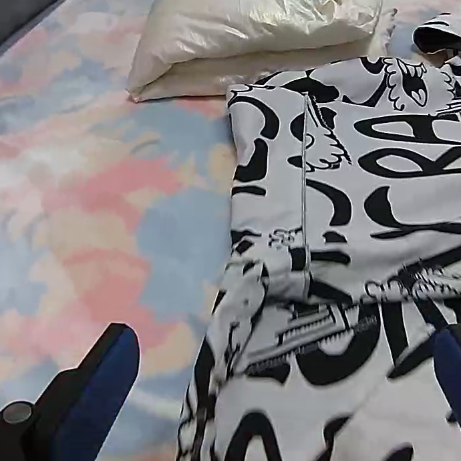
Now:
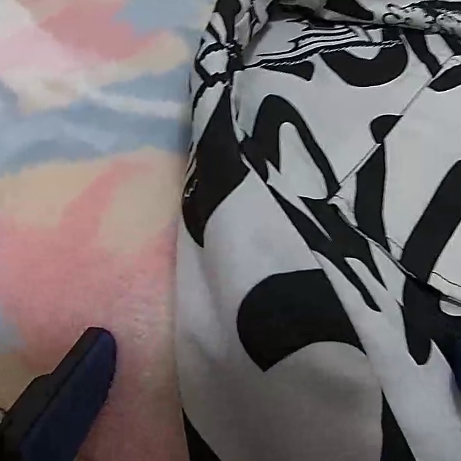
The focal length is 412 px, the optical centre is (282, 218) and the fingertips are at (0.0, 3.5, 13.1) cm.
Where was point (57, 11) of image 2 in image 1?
[93, 283]
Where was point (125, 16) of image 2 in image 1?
[145, 299]
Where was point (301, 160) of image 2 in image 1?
out of view
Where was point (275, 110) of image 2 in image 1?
[249, 426]
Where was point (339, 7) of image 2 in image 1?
[321, 293]
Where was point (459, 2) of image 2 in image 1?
[443, 253]
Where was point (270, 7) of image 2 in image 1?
[257, 311]
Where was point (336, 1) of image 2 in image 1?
[318, 288]
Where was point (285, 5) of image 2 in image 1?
[273, 299]
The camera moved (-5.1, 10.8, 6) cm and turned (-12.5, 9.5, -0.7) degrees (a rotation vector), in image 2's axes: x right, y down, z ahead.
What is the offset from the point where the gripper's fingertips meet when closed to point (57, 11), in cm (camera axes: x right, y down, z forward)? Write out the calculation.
Match in image 1: (93, 283)
Lens distortion: too large to triangulate
Depth by eye ≈ 18.7 cm
Right of the camera ≈ -12.8 cm
Down from the camera ≈ -11.8 cm
From the fingertips = (right, down, depth) − fingertips = (-12.8, -11.8, 18.7) − (0.0, 3.5, 13.1) = (-12.8, -15.3, 5.6) cm
If I closed now, would that point be between the fingertips? no
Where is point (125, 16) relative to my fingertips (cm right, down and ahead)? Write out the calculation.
Match in image 1: (145, 299)
Lens distortion: too large to triangulate
Depth by eye ≈ 19.1 cm
Right of the camera ≈ -8.5 cm
Down from the camera ≈ -10.9 cm
From the fingertips = (right, down, depth) − fingertips = (-8.5, -10.9, 19.1) − (0.0, 3.5, 13.1) = (-8.5, -14.4, 6.0) cm
If I closed now, would that point be between the fingertips? no
